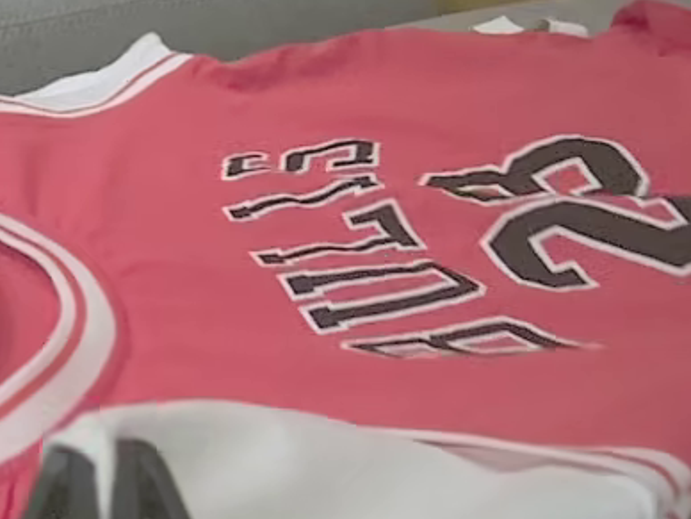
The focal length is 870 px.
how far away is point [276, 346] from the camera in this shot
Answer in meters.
about 0.265 m
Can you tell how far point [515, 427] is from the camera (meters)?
about 0.241 m
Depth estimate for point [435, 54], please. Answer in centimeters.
about 46.0 cm
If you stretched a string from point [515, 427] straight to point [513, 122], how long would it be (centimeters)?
about 19.8 cm
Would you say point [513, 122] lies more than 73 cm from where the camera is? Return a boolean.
false
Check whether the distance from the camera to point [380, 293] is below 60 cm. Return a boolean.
true
